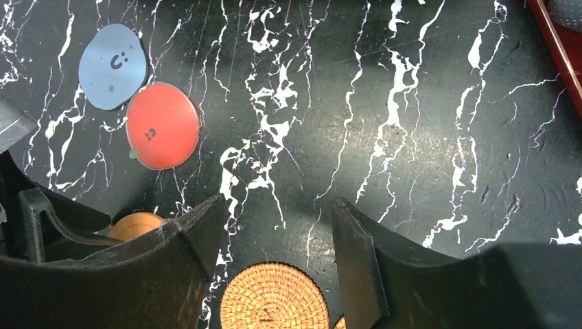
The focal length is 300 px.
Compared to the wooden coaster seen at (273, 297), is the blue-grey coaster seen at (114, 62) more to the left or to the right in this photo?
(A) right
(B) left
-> B
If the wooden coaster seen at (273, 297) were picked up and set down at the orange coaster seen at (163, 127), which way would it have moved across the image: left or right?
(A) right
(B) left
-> B
